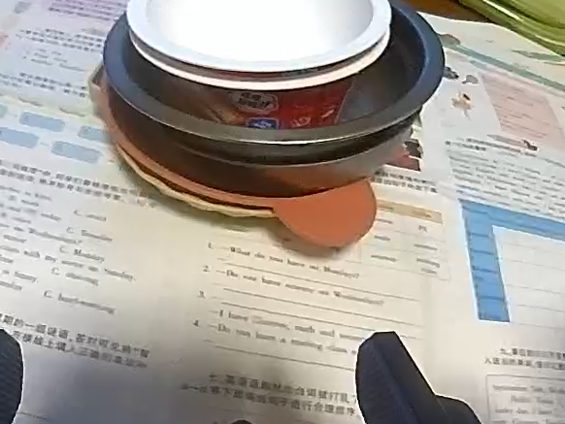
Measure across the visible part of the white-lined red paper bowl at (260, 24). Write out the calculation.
Actual size ~ 9.8 cm
Edge pixels: (131, 40), (388, 40)
Size in the image = 388 - 131 = 257 px
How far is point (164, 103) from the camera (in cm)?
22.3
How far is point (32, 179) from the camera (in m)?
0.258
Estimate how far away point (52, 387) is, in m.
0.194
